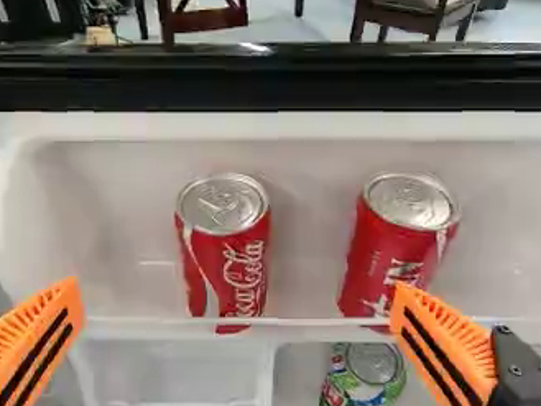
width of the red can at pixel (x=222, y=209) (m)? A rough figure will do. I'd put it at 0.05 meters.
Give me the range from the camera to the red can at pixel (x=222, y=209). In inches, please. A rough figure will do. 9 inches, roughly.
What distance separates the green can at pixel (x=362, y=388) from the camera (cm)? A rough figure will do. Close to 34 centimeters.
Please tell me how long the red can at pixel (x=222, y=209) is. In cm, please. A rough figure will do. 9 centimeters, roughly.
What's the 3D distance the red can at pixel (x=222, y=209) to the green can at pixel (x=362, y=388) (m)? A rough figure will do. Somewhere around 0.22 meters.
